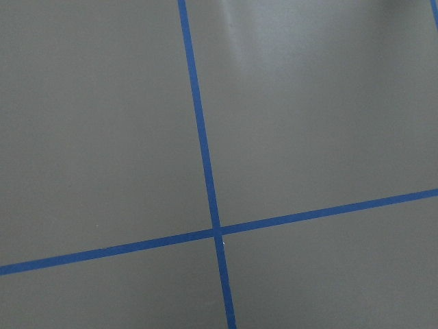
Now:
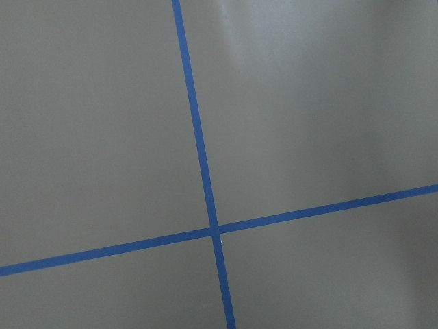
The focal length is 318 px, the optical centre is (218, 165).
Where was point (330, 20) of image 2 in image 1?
[330, 30]
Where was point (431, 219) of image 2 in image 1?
[425, 224]
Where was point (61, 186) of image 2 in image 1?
[67, 186]
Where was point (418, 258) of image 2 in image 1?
[413, 261]
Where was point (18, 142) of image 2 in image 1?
[26, 142]
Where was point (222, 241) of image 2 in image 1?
[223, 242]
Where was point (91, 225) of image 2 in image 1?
[96, 225]
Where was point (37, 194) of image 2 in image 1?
[44, 193]
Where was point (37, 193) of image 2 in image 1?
[44, 193]
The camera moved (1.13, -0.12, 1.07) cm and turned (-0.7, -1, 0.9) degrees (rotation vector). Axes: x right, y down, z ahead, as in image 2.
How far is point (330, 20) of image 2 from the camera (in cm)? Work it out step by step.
In image 1: (330, 30)
Lens distortion: small
Corrected for the turn = (330, 30) rotated by (0.7, 1, -0.9) degrees = (335, 23)
Disparity in x = 335 − 330 = 5 px, too small to triangulate
Depth ≈ 44.5 cm
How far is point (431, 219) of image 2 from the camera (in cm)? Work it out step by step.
In image 1: (425, 224)
Lens distortion: small
Corrected for the turn = (425, 224) rotated by (0.7, 1, -0.9) degrees = (433, 217)
Disparity in x = 433 − 431 = 2 px, too small to triangulate
Depth ≈ 42.6 cm
